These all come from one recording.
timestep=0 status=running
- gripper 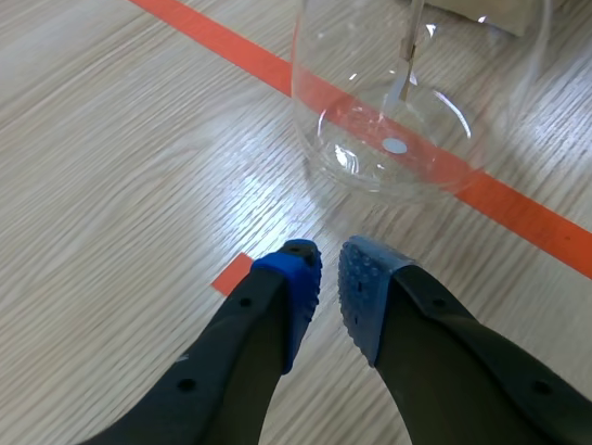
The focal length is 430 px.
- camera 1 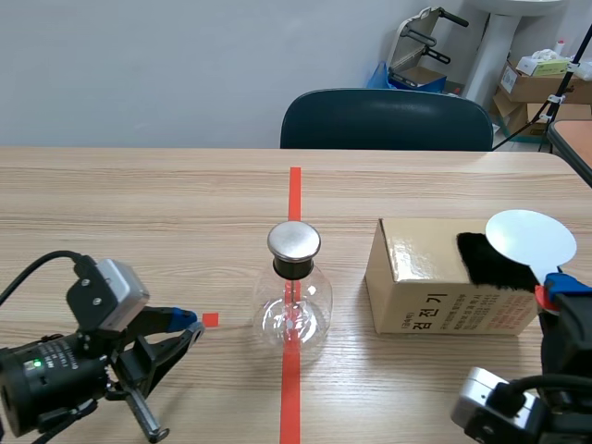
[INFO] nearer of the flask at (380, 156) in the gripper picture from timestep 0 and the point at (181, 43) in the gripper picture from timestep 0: the flask at (380, 156) in the gripper picture from timestep 0
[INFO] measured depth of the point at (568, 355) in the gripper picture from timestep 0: 0.153 m
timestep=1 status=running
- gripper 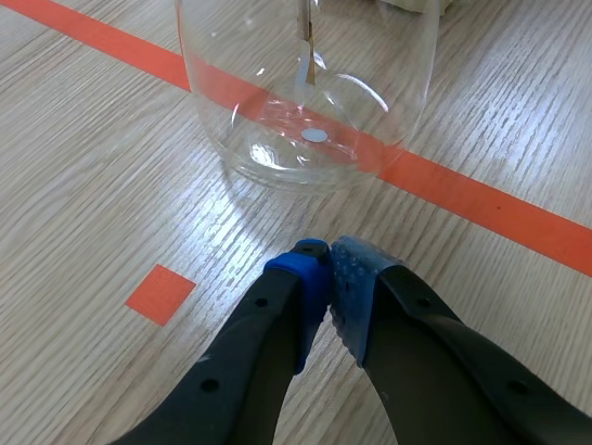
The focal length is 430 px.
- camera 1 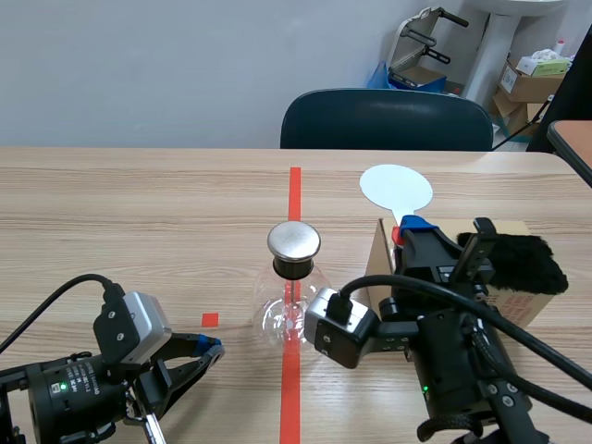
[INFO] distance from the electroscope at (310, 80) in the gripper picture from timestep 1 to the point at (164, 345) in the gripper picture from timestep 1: 0.145 m
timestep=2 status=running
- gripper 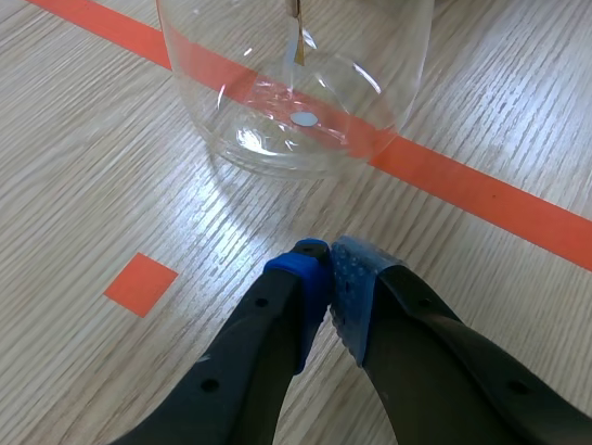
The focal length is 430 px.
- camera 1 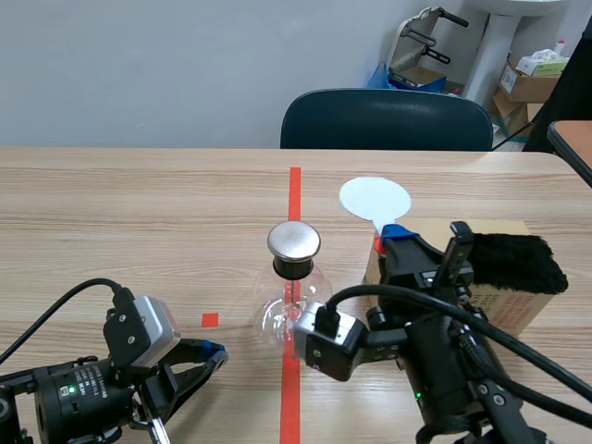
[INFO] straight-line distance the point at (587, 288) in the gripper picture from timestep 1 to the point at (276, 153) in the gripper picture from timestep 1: 0.134 m
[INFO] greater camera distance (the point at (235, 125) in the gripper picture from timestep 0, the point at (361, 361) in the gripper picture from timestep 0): the point at (235, 125) in the gripper picture from timestep 0
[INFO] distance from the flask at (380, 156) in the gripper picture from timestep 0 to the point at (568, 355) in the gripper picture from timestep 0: 0.114 m
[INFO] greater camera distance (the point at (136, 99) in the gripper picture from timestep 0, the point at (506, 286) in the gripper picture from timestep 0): the point at (136, 99) in the gripper picture from timestep 0
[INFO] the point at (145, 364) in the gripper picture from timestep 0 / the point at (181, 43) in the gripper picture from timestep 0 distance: 0.193 m
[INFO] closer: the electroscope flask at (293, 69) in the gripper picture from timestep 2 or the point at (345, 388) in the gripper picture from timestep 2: the point at (345, 388) in the gripper picture from timestep 2
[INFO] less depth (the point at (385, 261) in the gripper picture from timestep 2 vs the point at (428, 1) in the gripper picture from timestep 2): the point at (385, 261) in the gripper picture from timestep 2
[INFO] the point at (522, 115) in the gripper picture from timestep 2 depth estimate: 0.183 m
